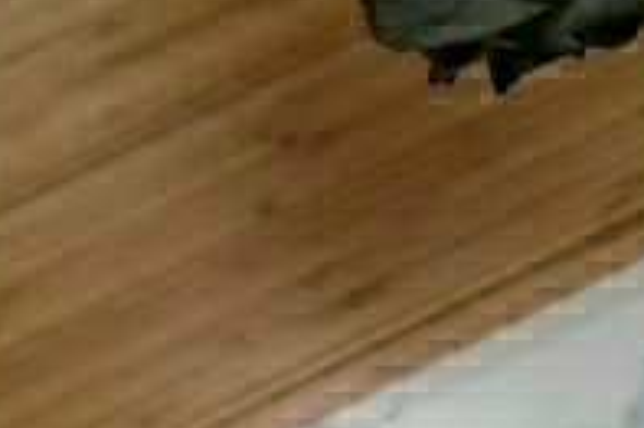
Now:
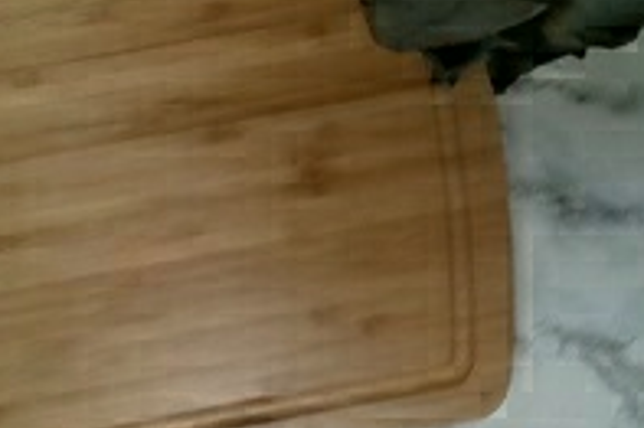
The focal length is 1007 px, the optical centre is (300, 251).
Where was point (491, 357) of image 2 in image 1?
out of view
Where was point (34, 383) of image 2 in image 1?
[400, 252]
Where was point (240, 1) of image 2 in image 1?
out of view
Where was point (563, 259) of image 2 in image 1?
out of view
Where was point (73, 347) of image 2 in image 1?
[425, 208]
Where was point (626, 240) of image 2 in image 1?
out of view
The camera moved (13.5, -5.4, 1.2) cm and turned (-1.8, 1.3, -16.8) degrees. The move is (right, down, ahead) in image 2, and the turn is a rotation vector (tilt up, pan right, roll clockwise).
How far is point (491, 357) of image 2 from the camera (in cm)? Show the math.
Match in image 1: out of view, so can't triangulate
Depth ≈ 39.4 cm
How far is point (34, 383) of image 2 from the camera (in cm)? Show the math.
Match in image 1: (400, 252)
Lens distortion: small
Corrected for the turn = (400, 252) rotated by (1.8, -1.3, 16.8) degrees = (377, 246)
Parallax in x = 377 - 34 = 343 px
Pixels from centre = 377 - 300 = 77 px
Depth = (focal length × move right - pixels from centre × move ahead) / parallax = (1007 × 13.5 - 77 × 1.2) / 343 = (13594.5 - 92.4) / 343 = 13502.1 / 343 = 39.4 cm
